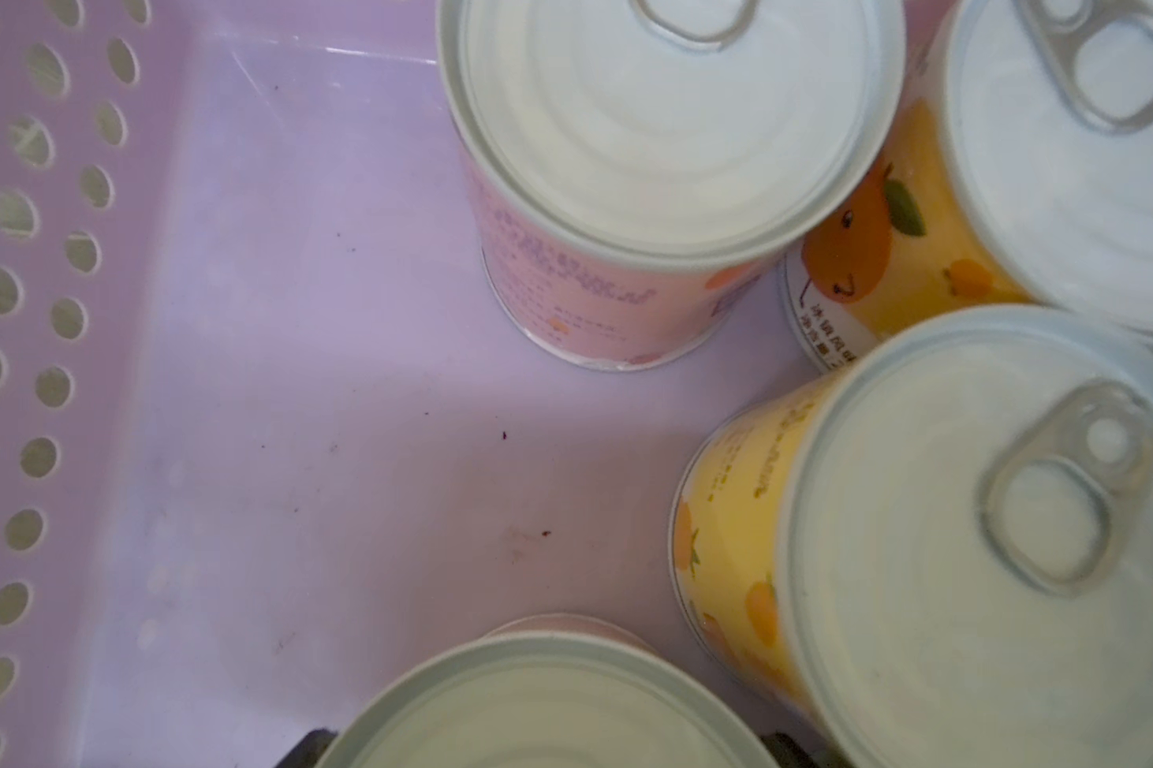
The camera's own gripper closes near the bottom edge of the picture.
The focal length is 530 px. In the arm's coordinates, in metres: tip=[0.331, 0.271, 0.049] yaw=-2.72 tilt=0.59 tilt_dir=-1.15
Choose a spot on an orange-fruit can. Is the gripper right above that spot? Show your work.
Orange-fruit can: at (1118, 186)
Spot straight below the gripper: (539, 689)
Error right in the image ≈ 0.092 m
Error up in the image ≈ 0.090 m
Image right, in the arm's axes = (cos(yaw), sin(yaw)) = (cos(-2.72), sin(-2.72)) = (-0.912, -0.409)
Image up, in the arm's axes = (-sin(yaw), cos(yaw)) = (0.409, -0.912)
Move = error right × image right + error up × image up = 0.092 × (-0.912, -0.409) + 0.090 × (0.409, -0.912) = (-0.047, -0.120) m
New position = tip + move = (0.331, 0.271) + (-0.047, -0.120) = (0.284, 0.151) m
Length of the move = √((-0.047)² + (-0.120)²) = 0.129 m
Lined up (within 0.02 m)? 0.129 ≥ 0.02, so no
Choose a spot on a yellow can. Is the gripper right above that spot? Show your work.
Yellow can: at (1026, 587)
Spot straight below the gripper: (539, 689)
Error right in the image ≈ 0.073 m
Error up in the image ≈ 0.030 m
Image right, in the arm's axes = (cos(yaw), sin(yaw)) = (cos(-2.72), sin(-2.72)) = (-0.912, -0.409)
Image up, in the arm's axes = (-sin(yaw), cos(yaw)) = (0.409, -0.912)
Move = error right × image right + error up × image up = 0.073 × (-0.912, -0.409) + 0.030 × (0.409, -0.912) = (-0.054, -0.057) m
New position = tip + move = (0.331, 0.271) + (-0.054, -0.057) = (0.277, 0.214) m
Length of the move = √((-0.054)² + (-0.057)²) = 0.079 m
Lined up (within 0.02 m)? 0.079 ≥ 0.02, so no
